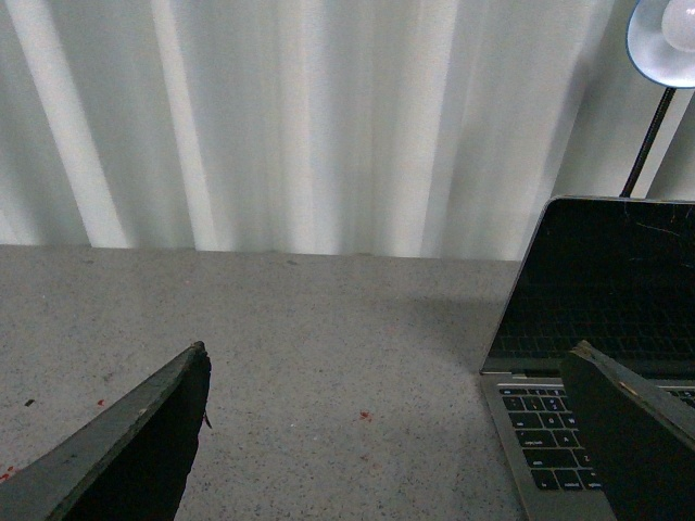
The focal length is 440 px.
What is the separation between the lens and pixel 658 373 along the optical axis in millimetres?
438

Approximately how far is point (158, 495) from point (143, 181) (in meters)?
0.60

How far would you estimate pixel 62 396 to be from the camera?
39.4 centimetres

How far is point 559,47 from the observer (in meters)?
0.49

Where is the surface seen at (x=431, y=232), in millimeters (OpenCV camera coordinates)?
(121, -49, 623)

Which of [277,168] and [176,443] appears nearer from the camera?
[176,443]

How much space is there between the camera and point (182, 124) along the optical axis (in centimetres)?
52.8

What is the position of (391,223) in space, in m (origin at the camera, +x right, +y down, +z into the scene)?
(0.064, -0.063, 0.623)

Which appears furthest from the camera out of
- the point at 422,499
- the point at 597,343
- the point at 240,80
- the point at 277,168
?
the point at 277,168

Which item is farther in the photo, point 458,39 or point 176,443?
point 458,39

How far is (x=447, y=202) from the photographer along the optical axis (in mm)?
609

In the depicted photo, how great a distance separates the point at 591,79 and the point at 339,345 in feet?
1.44

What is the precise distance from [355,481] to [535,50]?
50.2 cm

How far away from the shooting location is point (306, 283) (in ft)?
1.88

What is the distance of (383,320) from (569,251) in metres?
0.23

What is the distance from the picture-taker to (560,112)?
1.741 feet

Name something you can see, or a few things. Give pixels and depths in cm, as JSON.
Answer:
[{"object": "grey speckled table", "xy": [327, 347], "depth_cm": 47.0}]

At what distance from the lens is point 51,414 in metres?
0.38
